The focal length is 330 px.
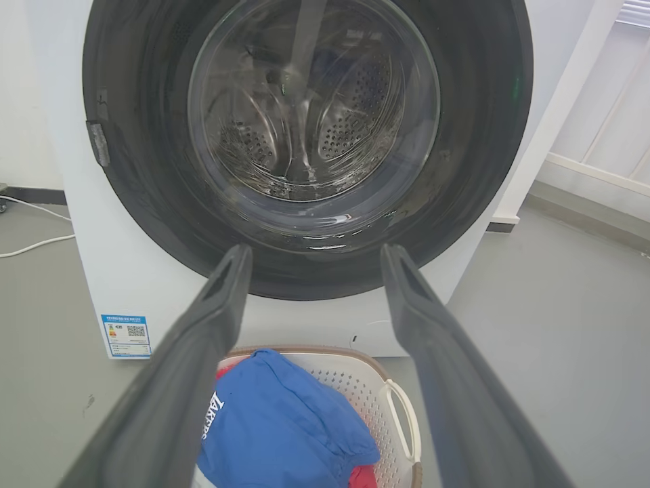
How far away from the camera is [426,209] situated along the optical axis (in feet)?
1.494

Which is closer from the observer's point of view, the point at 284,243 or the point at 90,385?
the point at 284,243

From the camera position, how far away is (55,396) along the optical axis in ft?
1.832

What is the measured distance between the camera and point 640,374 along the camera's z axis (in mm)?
831

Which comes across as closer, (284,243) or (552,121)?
(284,243)

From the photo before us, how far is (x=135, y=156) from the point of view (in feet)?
1.204

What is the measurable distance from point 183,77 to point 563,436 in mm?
907

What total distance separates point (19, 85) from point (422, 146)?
1.040 m

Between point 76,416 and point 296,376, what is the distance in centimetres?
38.2

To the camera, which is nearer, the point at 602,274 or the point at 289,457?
the point at 289,457

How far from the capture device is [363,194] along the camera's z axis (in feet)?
1.674

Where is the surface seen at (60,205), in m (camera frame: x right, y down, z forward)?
(-0.828, -0.119, 1.005)

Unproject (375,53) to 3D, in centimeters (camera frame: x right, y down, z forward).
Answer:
(6.0, -22.6, 38.8)

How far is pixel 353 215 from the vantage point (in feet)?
1.650

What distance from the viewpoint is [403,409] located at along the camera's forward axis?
56.2 centimetres

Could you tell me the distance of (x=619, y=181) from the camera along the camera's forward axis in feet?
5.176

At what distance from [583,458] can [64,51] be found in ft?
3.372

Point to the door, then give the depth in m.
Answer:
[478, 135], 0.399 m
